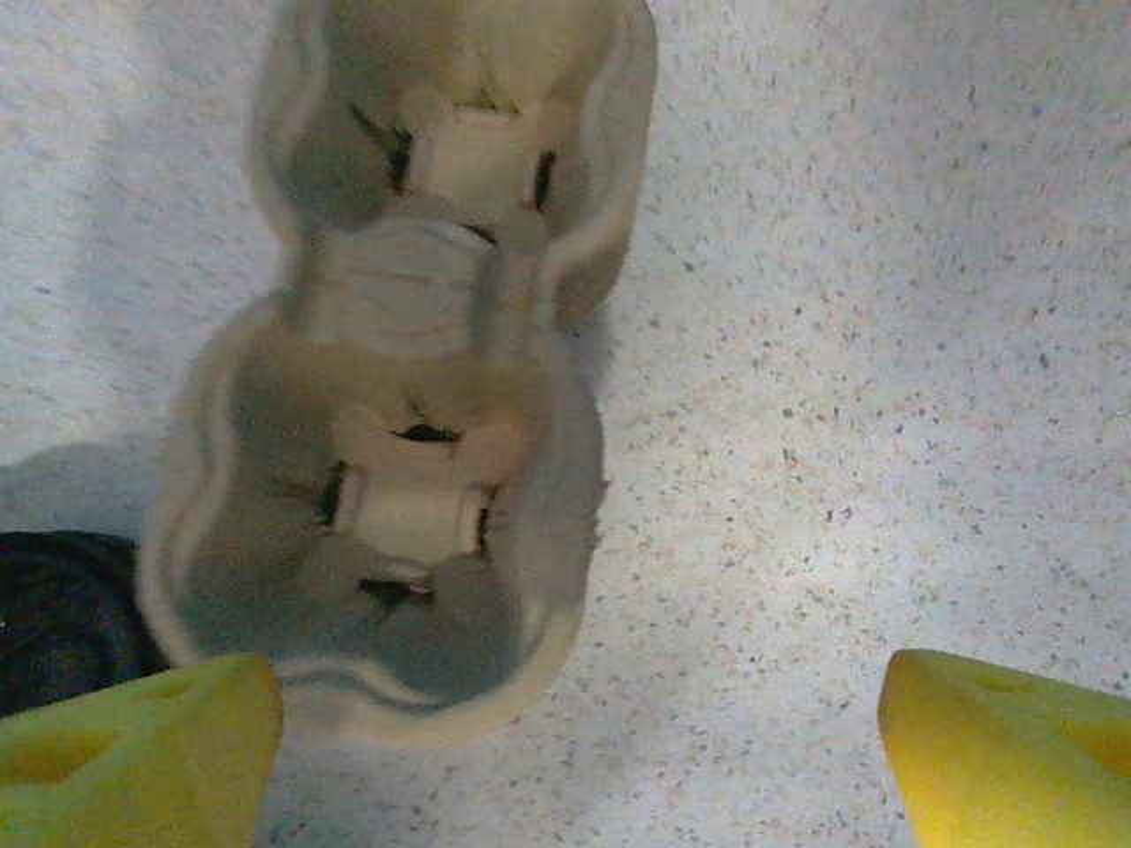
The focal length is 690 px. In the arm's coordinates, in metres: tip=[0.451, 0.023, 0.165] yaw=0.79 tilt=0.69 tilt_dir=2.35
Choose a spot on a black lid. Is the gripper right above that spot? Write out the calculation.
Black lid: at (73, 631)
Where the gripper would land: (575, 651)
Gap right in the picture ~ -0.155 m
Gap up in the picture ~ 0.003 m
Picture right, in the arm's axes = (cos(yaw), sin(yaw)) = (cos(0.79), sin(0.79)) = (0.704, 0.710)
Picture up, in the arm's axes = (-sin(yaw), cos(yaw)) = (-0.710, 0.704)
Move = gap right * picture right + gap up * picture up = -0.155 * (0.704, 0.710) + 0.003 * (-0.710, 0.704) = (-0.111, -0.108) m
Goal = tip + move = (0.451, 0.023) + (-0.111, -0.108) = (0.340, -0.085) m
Distance to move = sqrt((-0.111)**2 + (-0.108)**2) = 0.155 m
Lined up (within 0.02 m)? 0.155 >= 0.02, so no
